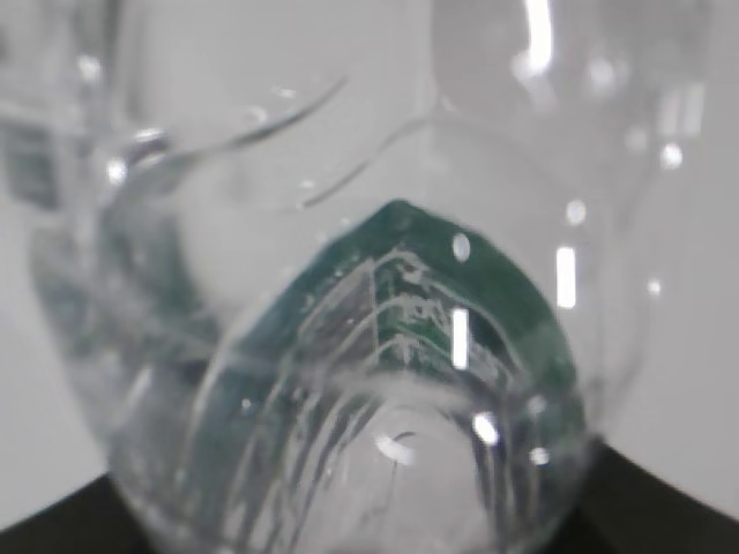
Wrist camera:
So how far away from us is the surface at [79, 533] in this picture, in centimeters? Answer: 6.1 cm.
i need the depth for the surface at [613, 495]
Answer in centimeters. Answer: 7.0 cm.
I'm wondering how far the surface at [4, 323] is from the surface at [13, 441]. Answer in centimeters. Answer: 6.6 cm.
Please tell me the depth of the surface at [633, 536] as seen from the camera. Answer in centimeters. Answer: 6.1 cm.
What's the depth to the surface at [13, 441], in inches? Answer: 12.6 in.
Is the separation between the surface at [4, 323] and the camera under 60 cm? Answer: Yes.
